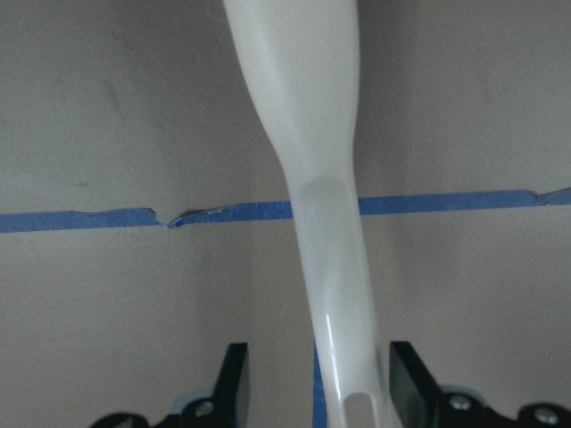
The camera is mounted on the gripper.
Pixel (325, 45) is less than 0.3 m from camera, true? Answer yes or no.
Yes
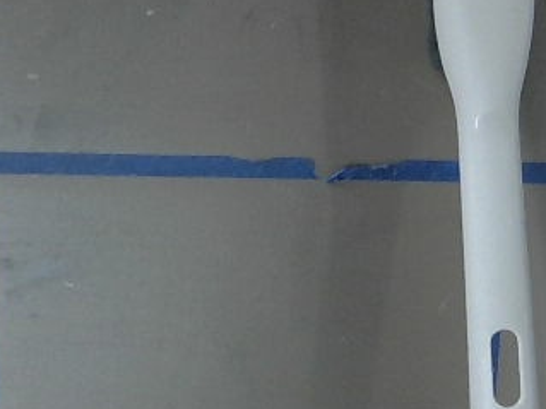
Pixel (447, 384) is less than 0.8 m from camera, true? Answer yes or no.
Yes
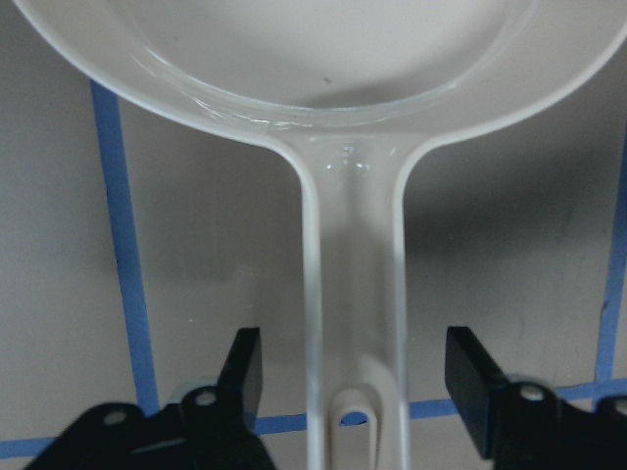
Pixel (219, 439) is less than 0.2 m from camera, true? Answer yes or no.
Yes
